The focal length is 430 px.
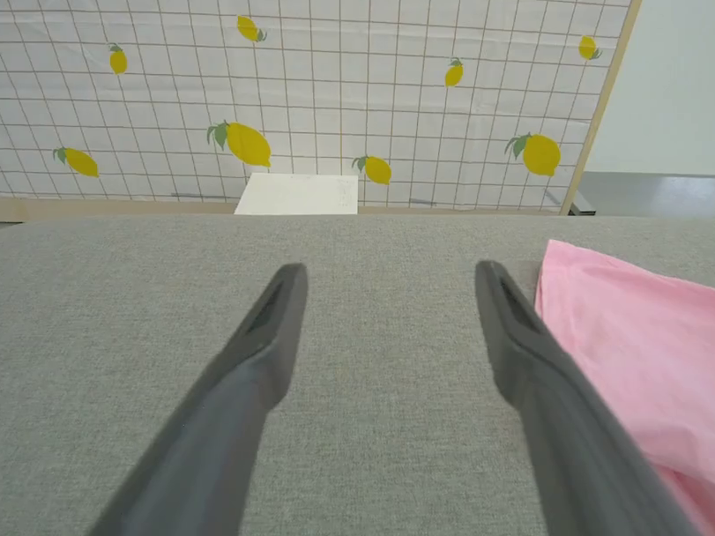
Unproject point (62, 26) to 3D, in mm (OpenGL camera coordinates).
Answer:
(-487, 399, -689)

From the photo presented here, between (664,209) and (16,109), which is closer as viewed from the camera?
(16,109)

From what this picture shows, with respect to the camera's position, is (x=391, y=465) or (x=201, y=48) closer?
(x=391, y=465)

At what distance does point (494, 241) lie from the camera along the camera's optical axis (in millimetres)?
353

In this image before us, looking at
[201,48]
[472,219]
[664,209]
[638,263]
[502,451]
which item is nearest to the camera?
[502,451]

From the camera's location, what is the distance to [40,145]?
0.83 metres

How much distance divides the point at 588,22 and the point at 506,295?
0.80 m

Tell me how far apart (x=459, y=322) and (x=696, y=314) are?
0.15 metres

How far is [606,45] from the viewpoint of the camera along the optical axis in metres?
0.70

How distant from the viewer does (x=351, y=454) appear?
0.688 feet

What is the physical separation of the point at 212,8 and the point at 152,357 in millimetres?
640

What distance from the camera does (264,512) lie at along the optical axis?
0.625ft

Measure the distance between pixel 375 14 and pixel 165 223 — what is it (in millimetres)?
521

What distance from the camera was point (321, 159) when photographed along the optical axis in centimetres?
84.8

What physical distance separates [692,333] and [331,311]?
221 millimetres

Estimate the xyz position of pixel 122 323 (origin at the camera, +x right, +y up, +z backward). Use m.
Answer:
(-0.148, -0.034, -0.277)

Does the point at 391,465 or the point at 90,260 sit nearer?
the point at 391,465

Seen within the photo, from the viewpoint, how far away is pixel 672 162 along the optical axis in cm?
104.9

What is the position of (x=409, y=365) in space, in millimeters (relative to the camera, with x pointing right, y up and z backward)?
(30, -55, -248)

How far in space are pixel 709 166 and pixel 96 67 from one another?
4.620 ft

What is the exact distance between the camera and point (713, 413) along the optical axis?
21.0 centimetres

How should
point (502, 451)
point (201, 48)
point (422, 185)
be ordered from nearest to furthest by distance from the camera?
point (502, 451) < point (201, 48) < point (422, 185)

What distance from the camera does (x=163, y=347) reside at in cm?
26.0
